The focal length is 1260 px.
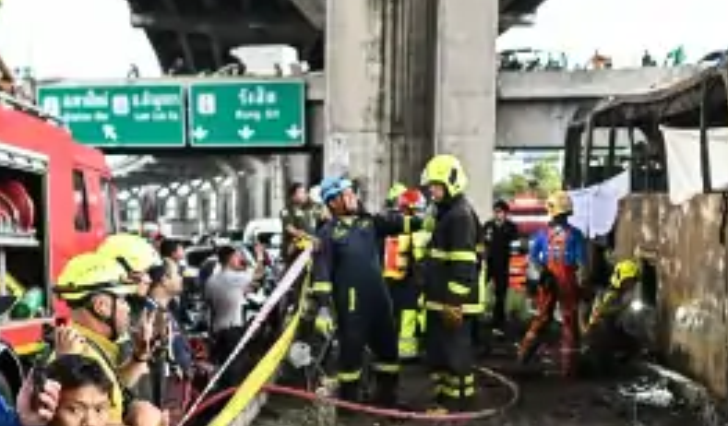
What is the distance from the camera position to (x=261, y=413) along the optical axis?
29.7 ft

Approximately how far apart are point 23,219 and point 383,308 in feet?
8.43

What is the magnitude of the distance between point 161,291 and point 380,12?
1283 cm

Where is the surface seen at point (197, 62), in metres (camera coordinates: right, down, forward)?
(-7.47, -6.80, 58.07)

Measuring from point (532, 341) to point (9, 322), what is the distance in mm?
5861

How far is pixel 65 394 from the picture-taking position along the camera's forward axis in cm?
367

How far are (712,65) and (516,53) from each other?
19564mm

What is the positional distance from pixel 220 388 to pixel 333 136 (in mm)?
8772

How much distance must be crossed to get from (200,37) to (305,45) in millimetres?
8519

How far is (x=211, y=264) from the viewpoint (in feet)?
38.0

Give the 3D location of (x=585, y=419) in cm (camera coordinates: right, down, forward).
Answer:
(158, 147, 882)

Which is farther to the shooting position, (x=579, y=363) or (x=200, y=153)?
(x=200, y=153)

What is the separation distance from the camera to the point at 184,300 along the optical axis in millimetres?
12016

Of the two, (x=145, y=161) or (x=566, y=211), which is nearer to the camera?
(x=566, y=211)

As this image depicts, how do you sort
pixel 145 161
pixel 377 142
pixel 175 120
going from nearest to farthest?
pixel 377 142
pixel 175 120
pixel 145 161

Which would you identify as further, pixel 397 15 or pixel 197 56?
pixel 197 56

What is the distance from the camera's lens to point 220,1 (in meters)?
42.7

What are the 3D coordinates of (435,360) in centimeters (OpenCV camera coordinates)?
(53, 109, 917)

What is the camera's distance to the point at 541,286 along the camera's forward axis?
12.5m

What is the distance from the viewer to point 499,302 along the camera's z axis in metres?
15.3

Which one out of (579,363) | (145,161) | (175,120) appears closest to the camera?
(579,363)

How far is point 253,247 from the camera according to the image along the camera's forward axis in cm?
1601

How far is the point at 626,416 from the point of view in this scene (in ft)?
29.0
